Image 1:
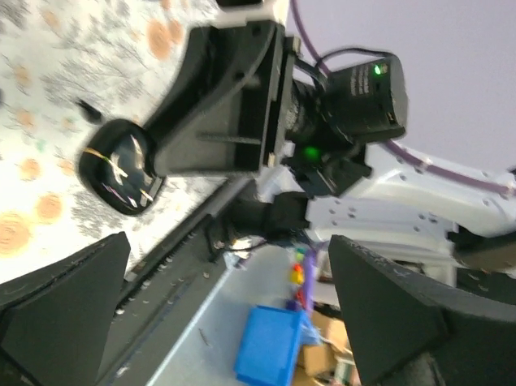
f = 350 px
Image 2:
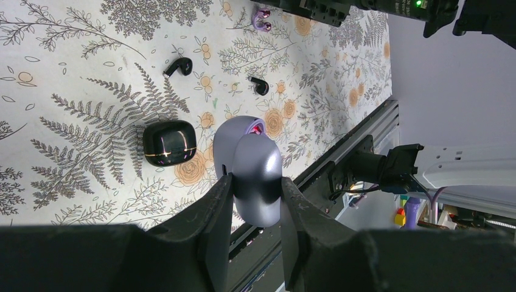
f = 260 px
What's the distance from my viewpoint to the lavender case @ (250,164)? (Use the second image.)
13.3 cm.

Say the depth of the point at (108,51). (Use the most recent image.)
22.6 cm.

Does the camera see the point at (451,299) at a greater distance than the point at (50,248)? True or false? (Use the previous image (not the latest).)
False.

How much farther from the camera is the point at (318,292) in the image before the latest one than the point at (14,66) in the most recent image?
98.6 cm.

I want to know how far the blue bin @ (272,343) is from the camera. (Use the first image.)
66.2 cm.

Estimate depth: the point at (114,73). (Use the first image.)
36.7 cm.

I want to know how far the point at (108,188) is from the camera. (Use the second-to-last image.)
17.0 cm.

